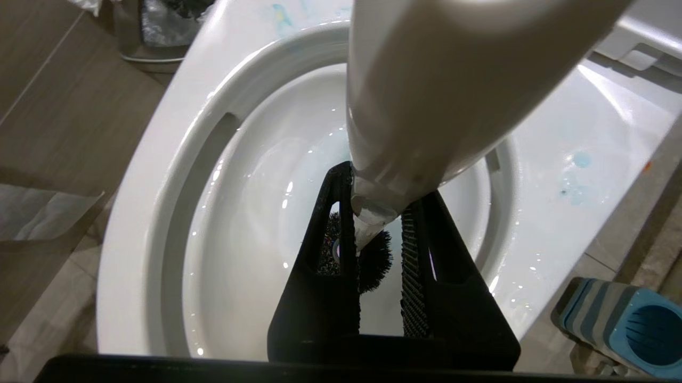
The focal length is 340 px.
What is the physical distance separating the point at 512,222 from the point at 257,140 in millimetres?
275

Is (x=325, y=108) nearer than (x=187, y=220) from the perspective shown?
No

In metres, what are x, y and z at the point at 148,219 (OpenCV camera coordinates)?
(-0.173, 0.023, 0.303)

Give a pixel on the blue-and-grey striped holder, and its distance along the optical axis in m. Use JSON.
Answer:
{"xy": [623, 330], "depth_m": 0.474}

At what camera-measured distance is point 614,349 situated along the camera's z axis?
1.558 feet

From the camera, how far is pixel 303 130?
0.421m

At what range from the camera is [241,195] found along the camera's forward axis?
1.324 ft

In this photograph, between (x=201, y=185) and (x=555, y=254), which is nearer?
(x=555, y=254)

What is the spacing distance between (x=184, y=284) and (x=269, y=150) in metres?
0.174

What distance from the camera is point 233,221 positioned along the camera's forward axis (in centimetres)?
39.8

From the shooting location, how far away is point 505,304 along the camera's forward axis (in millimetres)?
269

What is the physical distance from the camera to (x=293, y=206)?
444 mm

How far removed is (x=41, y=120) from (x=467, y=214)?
65.9 centimetres

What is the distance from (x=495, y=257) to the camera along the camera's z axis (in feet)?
0.924

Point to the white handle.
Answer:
[426,96]

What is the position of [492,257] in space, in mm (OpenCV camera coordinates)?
(124, 53, 286)

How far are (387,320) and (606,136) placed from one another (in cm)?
23.8

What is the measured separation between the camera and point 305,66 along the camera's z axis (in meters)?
0.358

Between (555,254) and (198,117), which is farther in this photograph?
(198,117)
